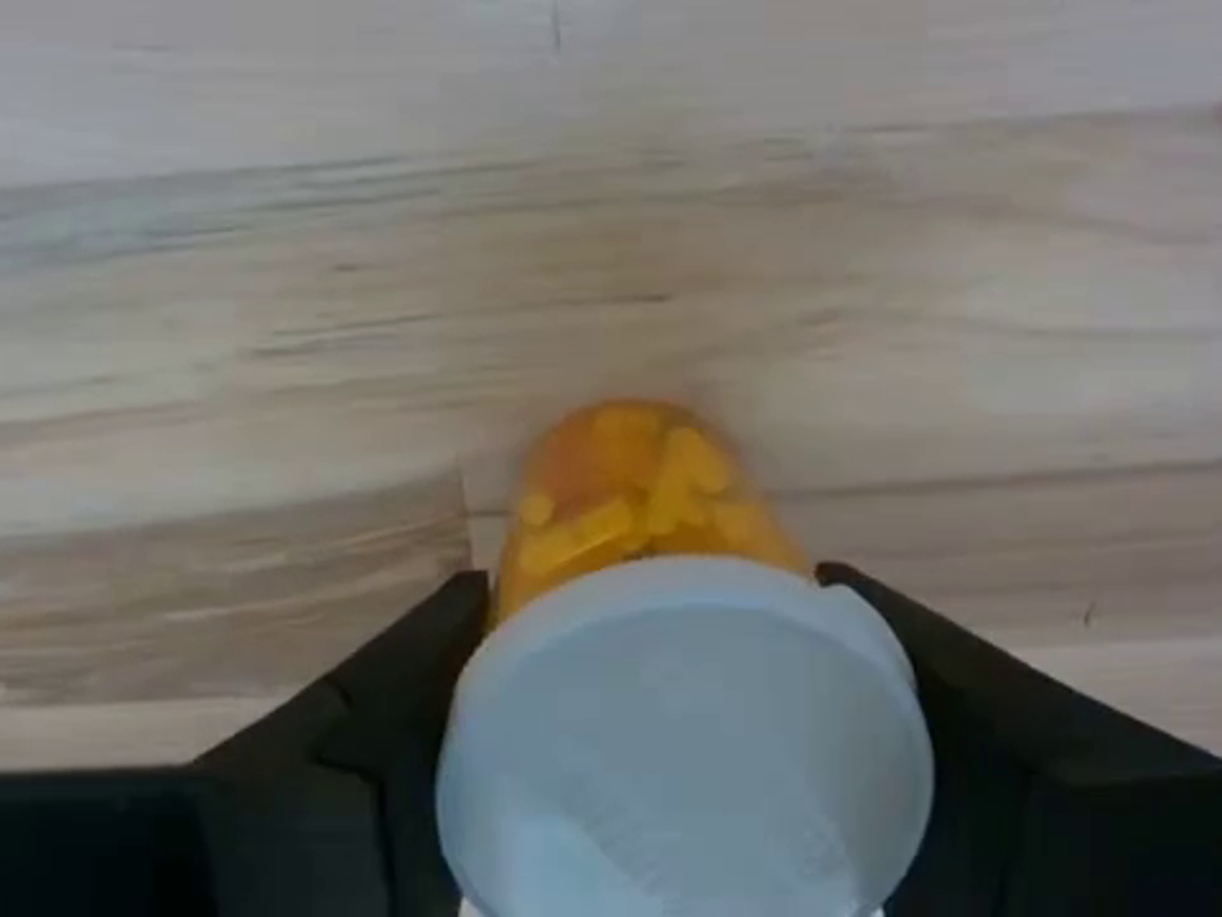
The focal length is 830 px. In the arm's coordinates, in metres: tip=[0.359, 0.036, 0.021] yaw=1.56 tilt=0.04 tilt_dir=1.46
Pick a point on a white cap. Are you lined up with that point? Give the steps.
White cap: pixel (675, 727)
Going straight down, the gripper lands at: (644, 610)
Offset right in the picture: about -0.002 m
Offset up in the picture: about 0.009 m, ignoring height (the point only appears below the landing spot because of the viewpoint)
Picture right, in the arm's axes = (cos(yaw), sin(yaw)) = (cos(1.56), sin(1.56)) = (0.011, 1.000)
Picture up, in the arm's axes = (-sin(yaw), cos(yaw)) = (-1.000, 0.011)
Move = offset right * picture right + offset up * picture up = -0.002 * (0.011, 1.000) + 0.009 * (-1.000, 0.011) = (-0.009, -0.002) m
Target = tip + move = (0.359, 0.036) + (-0.009, -0.002) = (0.350, 0.034) m
Length of the move = sqrt((-0.009)^2 + (-0.002)^2) = 0.009 m
Lined up (within 0.02 m)? 0.009 < 0.02, so yes
